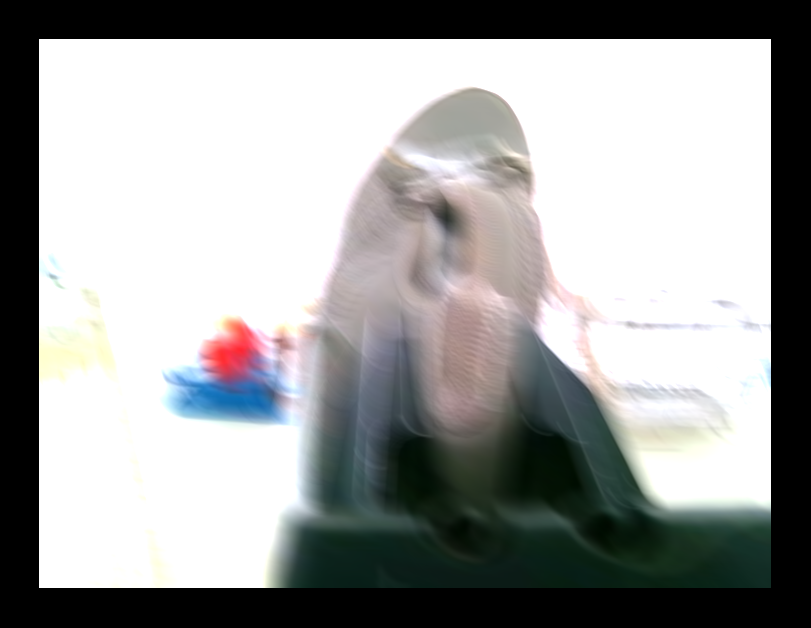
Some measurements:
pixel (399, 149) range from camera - 168 mm
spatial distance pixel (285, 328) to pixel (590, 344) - 321 mm
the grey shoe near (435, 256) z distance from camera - 103 mm
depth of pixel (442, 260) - 101 mm
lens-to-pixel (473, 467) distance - 64 mm
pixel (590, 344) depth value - 434 mm
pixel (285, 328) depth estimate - 494 mm
